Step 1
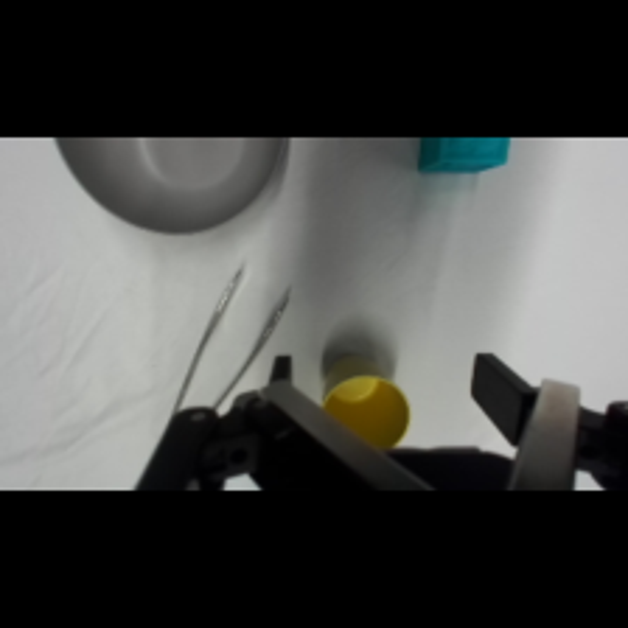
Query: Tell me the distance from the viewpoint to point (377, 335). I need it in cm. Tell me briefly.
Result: Roughly 35.4 cm.
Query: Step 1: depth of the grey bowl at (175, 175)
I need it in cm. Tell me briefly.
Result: About 31.2 cm from the camera.
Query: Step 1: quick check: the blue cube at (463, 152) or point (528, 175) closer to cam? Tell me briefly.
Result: The blue cube at (463, 152) is the nearer one.
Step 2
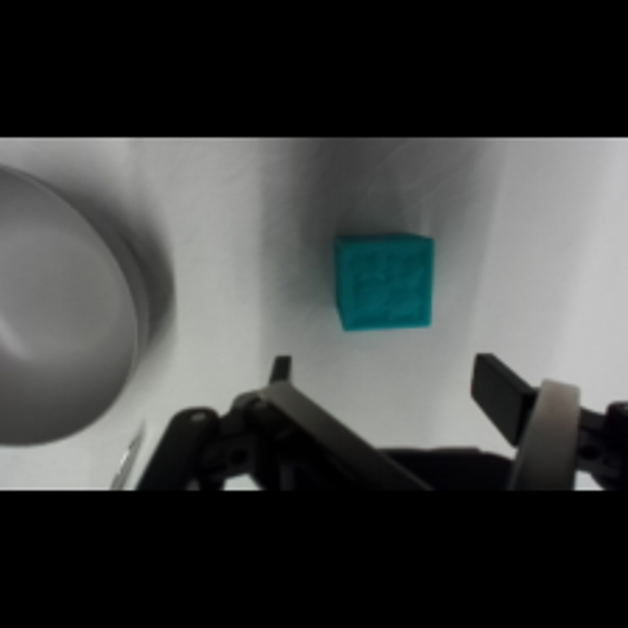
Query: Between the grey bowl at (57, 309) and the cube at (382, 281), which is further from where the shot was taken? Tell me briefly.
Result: the grey bowl
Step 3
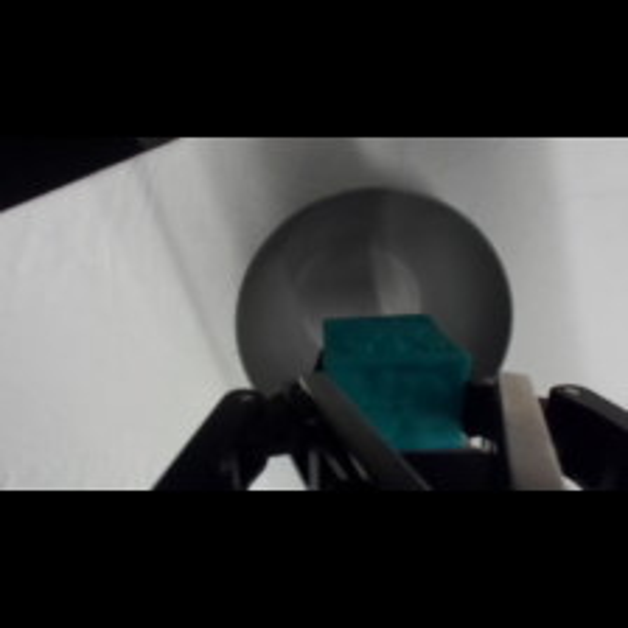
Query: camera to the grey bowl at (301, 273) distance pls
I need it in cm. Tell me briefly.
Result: The camera is 26.0 cm from the grey bowl at (301, 273).
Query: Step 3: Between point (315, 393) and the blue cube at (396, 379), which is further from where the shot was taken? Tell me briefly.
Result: The blue cube at (396, 379), by depth.
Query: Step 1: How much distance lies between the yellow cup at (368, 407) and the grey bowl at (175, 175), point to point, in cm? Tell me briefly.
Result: Roughly 29.5 cm in a straight line.
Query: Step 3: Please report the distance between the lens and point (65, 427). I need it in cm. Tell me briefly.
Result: 30.2 cm, roughly.
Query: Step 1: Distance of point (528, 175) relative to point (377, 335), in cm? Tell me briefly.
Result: Around 20.9 cm.
